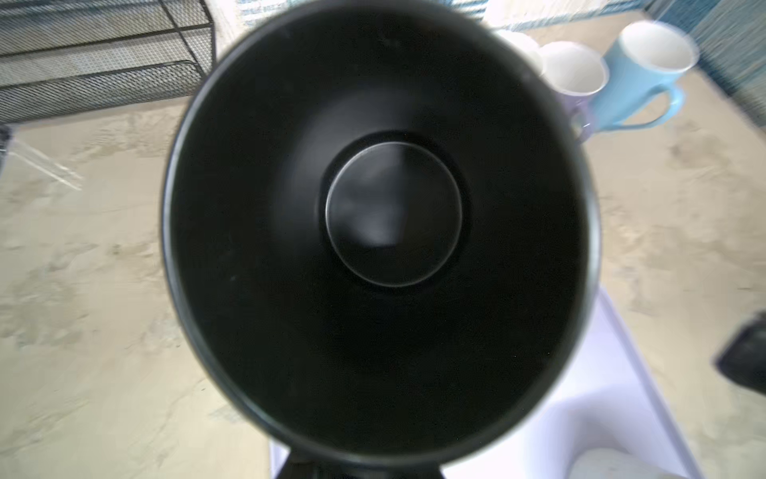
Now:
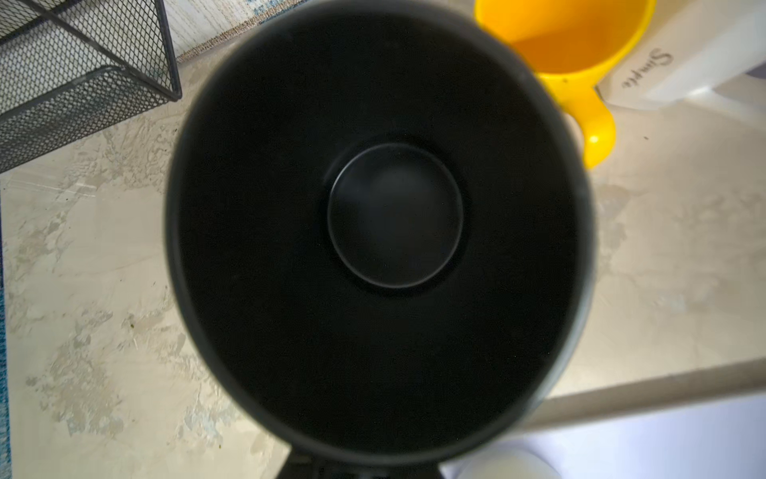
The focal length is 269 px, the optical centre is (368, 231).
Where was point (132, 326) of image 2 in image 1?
[116, 253]
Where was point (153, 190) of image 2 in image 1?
[162, 159]
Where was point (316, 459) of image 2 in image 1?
on the gripper
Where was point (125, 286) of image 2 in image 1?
[118, 223]
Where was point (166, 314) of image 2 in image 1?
[152, 245]
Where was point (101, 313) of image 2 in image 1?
[87, 243]
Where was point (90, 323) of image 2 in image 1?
[72, 251]
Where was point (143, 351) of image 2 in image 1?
[121, 273]
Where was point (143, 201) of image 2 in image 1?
[151, 166]
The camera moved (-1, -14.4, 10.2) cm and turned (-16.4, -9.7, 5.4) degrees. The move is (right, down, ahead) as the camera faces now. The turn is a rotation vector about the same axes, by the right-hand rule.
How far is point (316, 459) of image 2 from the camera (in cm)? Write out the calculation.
Match in image 1: it moves with the camera, so can't triangulate
Depth ≈ 5.2 cm
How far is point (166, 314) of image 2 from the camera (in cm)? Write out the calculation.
Match in image 1: (152, 245)
Lens distortion: small
Corrected for the turn = (152, 245) rotated by (16.4, 9.7, -5.4) degrees = (215, 186)
Shift in y = 186 - 314 = -128 px
Pixels from centre = 186 - 231 = -45 px
Depth = (focal length × move down - pixels from centre × move ahead) / shift = (269 × (-14.4) - (-45) × 10.2) / (-128) = (-3873.6 - (-459)) / (-128) = -3414.6 / (-128) = 26.7 cm
